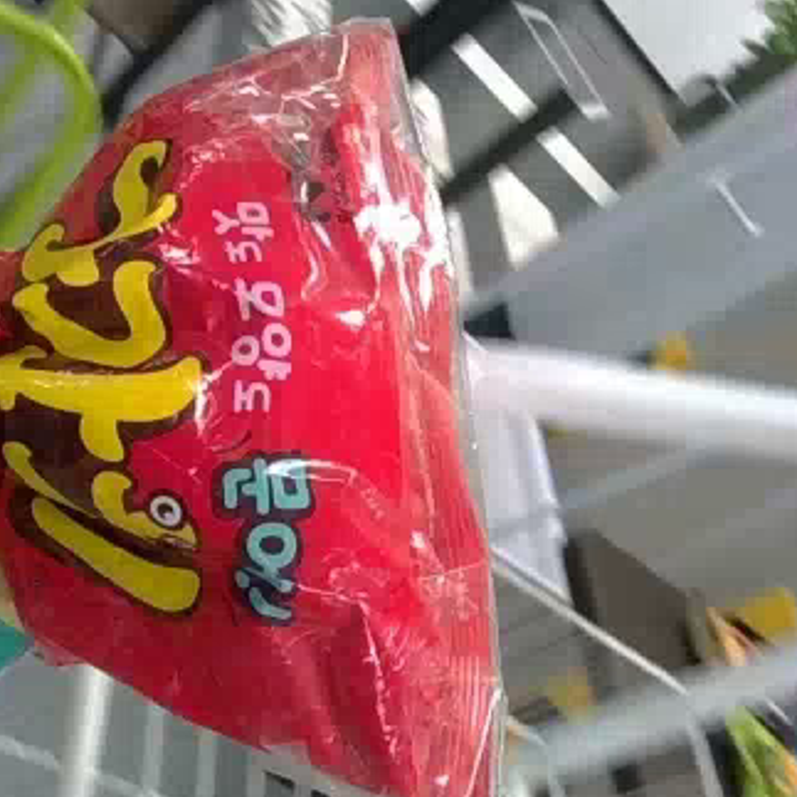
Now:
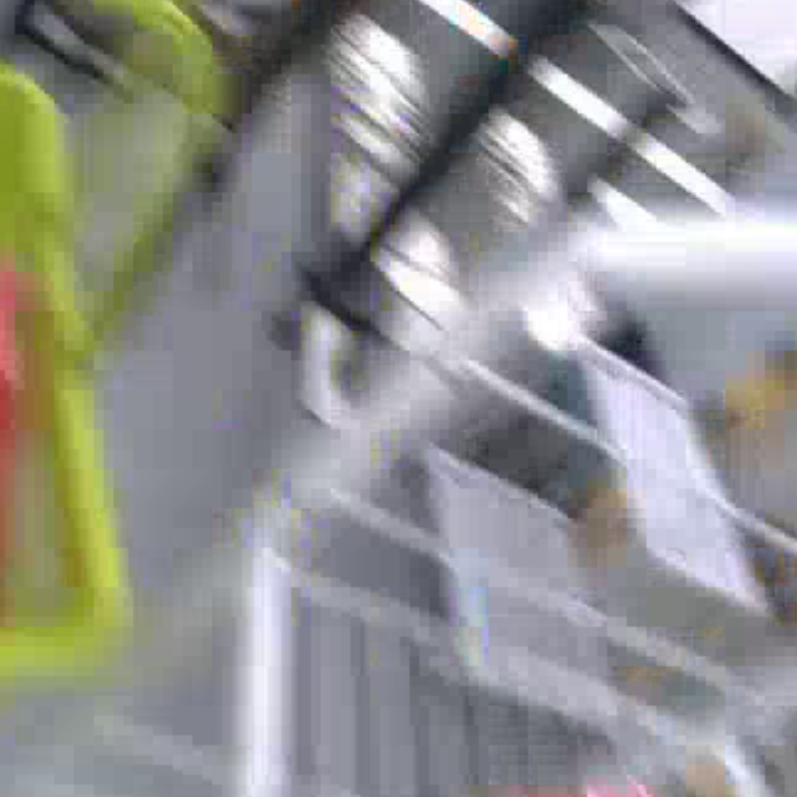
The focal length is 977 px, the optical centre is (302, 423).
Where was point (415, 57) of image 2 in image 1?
[337, 4]
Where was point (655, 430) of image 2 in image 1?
[506, 423]
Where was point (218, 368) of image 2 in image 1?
hidden
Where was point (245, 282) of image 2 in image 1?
hidden
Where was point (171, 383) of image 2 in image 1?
hidden
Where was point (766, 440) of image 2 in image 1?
[606, 446]
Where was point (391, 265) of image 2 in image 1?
hidden
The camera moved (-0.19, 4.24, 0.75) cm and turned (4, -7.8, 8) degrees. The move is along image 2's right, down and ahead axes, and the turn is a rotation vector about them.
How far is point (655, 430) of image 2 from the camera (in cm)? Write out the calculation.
In image 1: (506, 423)
Lens distortion: small
With the camera's turn undone = (506, 423) rotated by (-4, 7.8, -8) degrees = (653, 453)
Parallax in y = 453 − 430 = 23 px
Pixels from centre = 453 − 423 = 30 px
Depth = (focal length × move down − pixels from centre × move ahead) ÷ parallax = (977 × 4.24 − 30 × 0.75) ÷ 23 = (4142.48 − 22.5) ÷ 23 = 4119.98 ÷ 23 = 179.1 cm
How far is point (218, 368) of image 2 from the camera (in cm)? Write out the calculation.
In image 1: hidden, so can't triangulate
Estimated depth ≈ 199.8 cm
